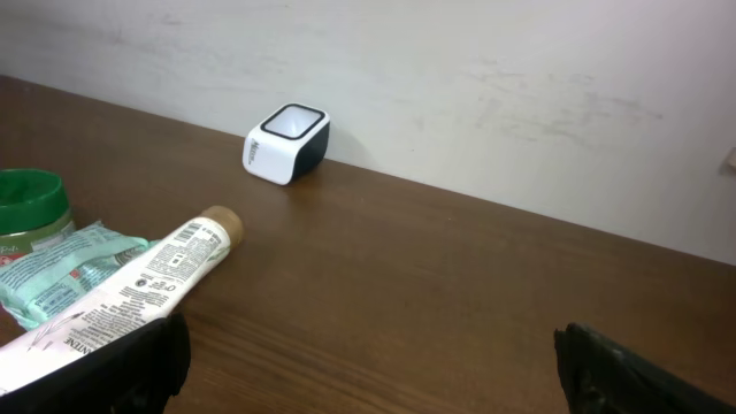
**Question:** Is the green packet near (50,277) closest to the left or right edge of the photo?
**Answer:** Left

**Question:** If the gripper moved sideways into the white tube, which side of the gripper, right or left, would lead into the contact, as the camera sees it?
**Answer:** Left

**Question:** Is the strip of image to the left of the white tube wider than the strip to its right?
**Answer:** No

